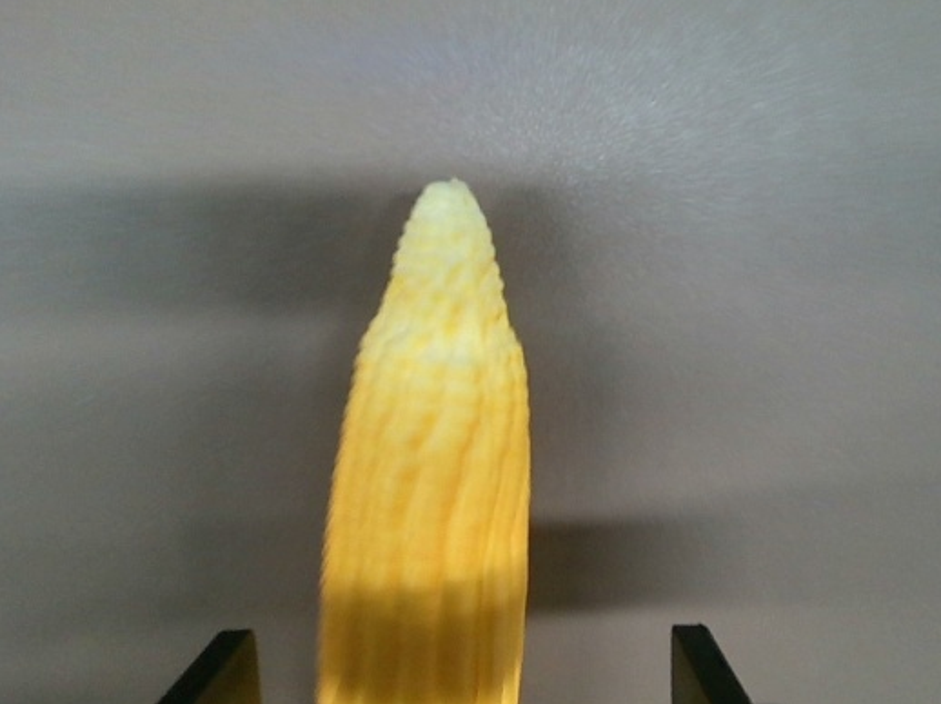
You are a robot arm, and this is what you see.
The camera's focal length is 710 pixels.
What's the distance between the gripper's fingertips and the corn at pixel <425, 541>?
=> about 4.4 centimetres
